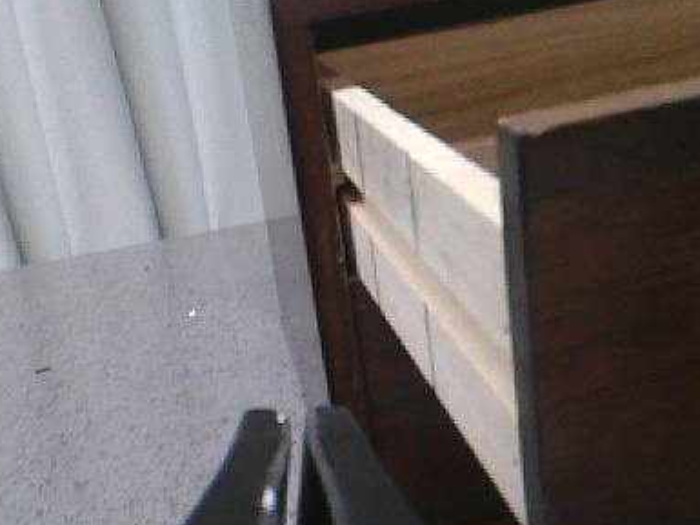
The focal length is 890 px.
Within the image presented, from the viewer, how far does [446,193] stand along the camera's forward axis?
0.177m

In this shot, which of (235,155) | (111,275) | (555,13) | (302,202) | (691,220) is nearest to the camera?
(691,220)

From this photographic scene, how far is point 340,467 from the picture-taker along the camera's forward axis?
9.5 cm

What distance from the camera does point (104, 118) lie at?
0.785 m

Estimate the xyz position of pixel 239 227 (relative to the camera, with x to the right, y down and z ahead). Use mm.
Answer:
(-104, -32, 835)

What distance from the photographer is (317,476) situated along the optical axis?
0.319 feet

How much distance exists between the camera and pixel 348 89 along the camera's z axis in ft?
0.929

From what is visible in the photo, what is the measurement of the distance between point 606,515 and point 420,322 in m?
0.072

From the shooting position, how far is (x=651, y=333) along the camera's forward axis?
0.153 meters

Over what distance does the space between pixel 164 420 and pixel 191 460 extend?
5.1 centimetres

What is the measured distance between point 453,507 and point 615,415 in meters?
0.183

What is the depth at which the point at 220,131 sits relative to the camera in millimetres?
807

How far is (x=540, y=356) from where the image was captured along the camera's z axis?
0.151 m

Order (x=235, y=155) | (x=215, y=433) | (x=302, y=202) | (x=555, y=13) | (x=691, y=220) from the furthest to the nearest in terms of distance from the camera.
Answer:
(x=235, y=155) → (x=215, y=433) → (x=555, y=13) → (x=302, y=202) → (x=691, y=220)

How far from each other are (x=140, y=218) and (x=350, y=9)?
0.587 m

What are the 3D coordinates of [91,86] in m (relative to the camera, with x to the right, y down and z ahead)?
(-0.228, -0.156, 0.773)

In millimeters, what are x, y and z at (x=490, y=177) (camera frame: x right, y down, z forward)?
(27, -16, 173)

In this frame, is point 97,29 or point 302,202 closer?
point 302,202

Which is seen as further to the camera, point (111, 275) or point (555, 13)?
point (111, 275)

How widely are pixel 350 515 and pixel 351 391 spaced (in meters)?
0.223

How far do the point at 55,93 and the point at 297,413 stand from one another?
436mm

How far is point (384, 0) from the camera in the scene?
271 mm

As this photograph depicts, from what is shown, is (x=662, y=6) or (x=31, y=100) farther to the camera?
(x=31, y=100)
